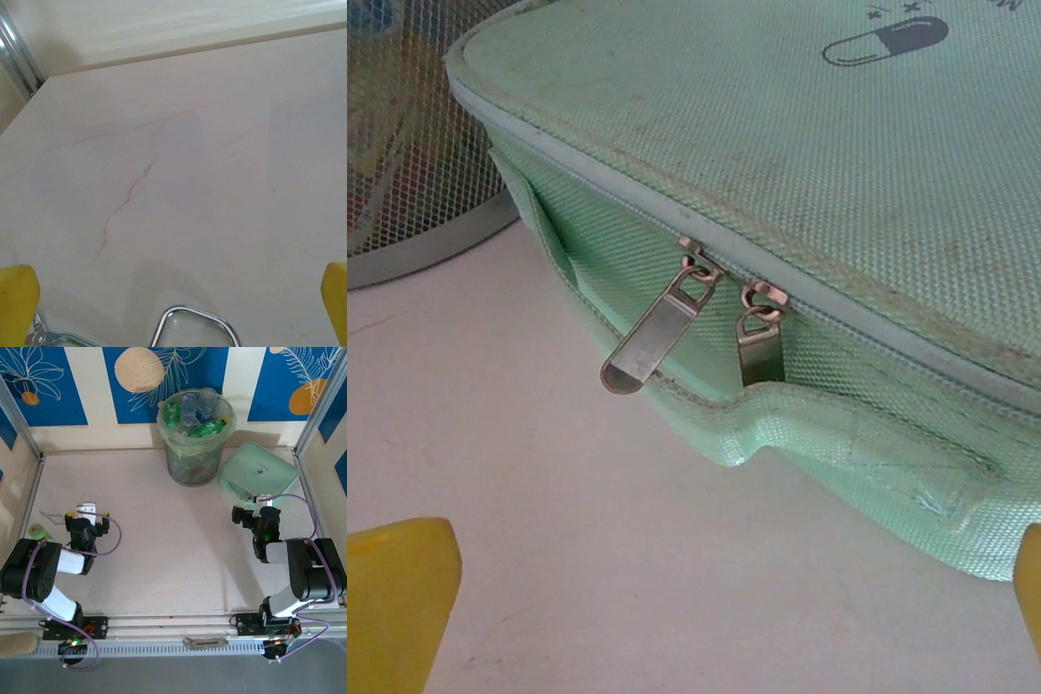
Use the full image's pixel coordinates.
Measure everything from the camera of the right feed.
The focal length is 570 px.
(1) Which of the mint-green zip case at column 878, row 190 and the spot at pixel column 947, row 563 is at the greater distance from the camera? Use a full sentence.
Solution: Comparing how far the mint-green zip case at column 878, row 190 and the spot at pixel column 947, row 563 are from the camera, the farther is the spot at pixel column 947, row 563.
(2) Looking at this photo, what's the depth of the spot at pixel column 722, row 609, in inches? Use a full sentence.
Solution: The camera is separated from the spot at pixel column 722, row 609 by 6.0 inches.
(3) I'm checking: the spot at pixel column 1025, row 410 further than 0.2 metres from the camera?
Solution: Nope
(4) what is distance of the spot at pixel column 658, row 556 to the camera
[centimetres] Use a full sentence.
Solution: The camera is separated from the spot at pixel column 658, row 556 by 16.5 centimetres.
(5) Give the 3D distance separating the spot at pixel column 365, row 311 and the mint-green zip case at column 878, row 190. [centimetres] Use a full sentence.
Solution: A string stretched from the spot at pixel column 365, row 311 to the mint-green zip case at column 878, row 190 would measure 22.8 centimetres.
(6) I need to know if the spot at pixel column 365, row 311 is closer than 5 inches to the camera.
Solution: Nope
